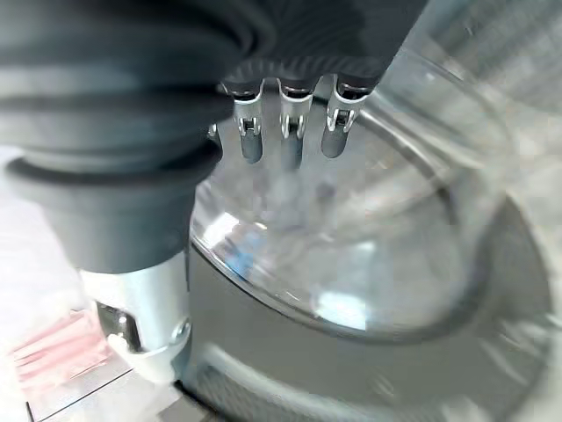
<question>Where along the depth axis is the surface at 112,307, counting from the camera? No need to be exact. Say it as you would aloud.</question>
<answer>eight centimetres</answer>
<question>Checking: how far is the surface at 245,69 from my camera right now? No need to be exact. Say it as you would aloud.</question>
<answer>eight centimetres</answer>
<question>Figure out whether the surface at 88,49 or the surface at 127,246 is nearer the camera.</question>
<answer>the surface at 88,49</answer>
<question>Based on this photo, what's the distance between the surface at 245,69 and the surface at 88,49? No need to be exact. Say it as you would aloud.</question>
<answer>four centimetres</answer>
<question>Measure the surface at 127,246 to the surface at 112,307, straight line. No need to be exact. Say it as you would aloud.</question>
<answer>two centimetres</answer>
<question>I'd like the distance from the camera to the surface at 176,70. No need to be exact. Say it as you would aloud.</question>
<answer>five centimetres</answer>
